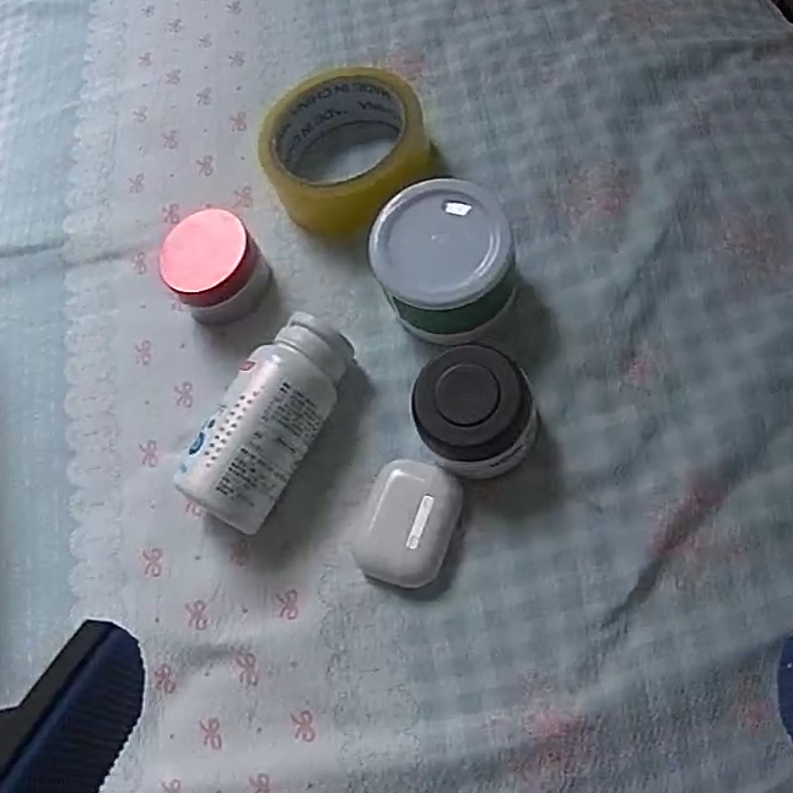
the black-lidded jar at column 470, row 394 measured width	2.1 inches.
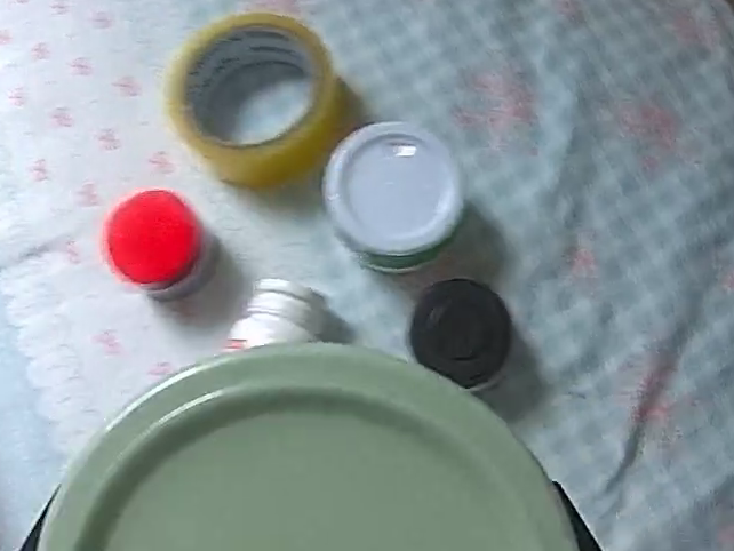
the yellow tape roll at column 250, row 49 measured width	3.7 inches.
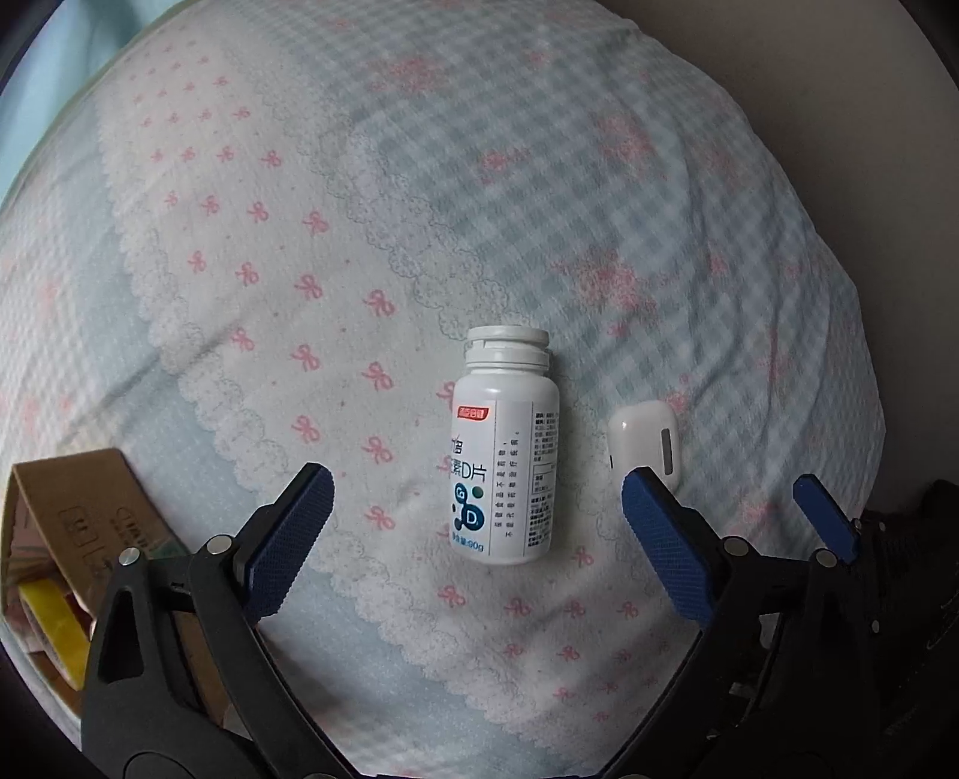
the white bottle at column 504, row 439 measured width	1.8 inches.
